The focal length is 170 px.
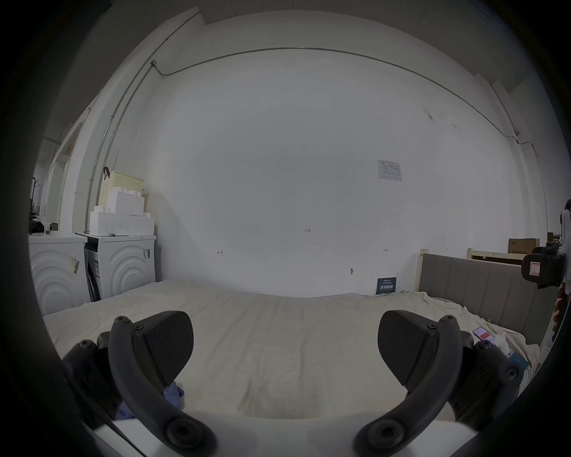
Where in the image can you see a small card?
[484,334]

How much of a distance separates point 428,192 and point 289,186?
4.062 ft

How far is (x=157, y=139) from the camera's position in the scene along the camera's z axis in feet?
4.278

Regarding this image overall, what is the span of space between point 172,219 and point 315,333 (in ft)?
4.539

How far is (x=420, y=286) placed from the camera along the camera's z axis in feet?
3.194

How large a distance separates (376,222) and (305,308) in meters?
0.798

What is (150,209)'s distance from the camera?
127.7 cm

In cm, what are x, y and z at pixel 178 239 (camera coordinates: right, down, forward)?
(-90.6, 8.8, 124.1)

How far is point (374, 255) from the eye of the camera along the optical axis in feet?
3.721

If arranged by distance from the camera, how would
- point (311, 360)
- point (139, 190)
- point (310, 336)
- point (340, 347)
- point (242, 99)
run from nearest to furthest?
point (311, 360) → point (340, 347) → point (310, 336) → point (139, 190) → point (242, 99)

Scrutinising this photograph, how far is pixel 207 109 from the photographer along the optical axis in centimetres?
127.1

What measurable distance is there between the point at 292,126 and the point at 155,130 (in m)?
1.564

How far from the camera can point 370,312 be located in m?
0.782

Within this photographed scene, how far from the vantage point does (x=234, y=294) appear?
103.1cm

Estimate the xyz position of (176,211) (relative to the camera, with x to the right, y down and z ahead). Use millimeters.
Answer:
(-943, -151, 1252)

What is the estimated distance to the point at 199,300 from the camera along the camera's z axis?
0.856 metres

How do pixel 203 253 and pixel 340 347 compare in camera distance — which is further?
pixel 203 253

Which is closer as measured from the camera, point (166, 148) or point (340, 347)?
point (340, 347)
